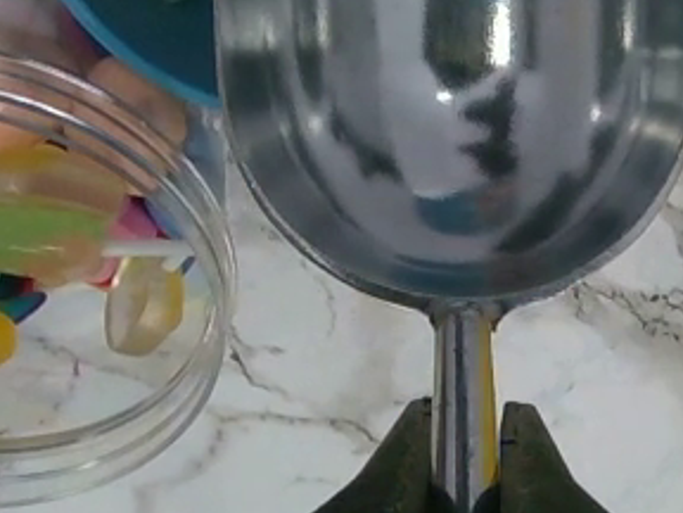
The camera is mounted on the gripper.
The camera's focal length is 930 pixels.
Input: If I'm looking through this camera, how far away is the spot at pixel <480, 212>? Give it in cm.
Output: 11.1 centimeters
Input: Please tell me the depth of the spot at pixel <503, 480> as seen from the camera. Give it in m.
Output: 0.104 meters
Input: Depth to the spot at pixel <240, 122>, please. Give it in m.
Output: 0.115 meters
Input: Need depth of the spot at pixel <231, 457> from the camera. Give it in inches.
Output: 10.7 inches
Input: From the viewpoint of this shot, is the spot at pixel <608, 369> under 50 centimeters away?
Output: Yes
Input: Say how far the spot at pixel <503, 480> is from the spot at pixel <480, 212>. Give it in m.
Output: 0.032 meters
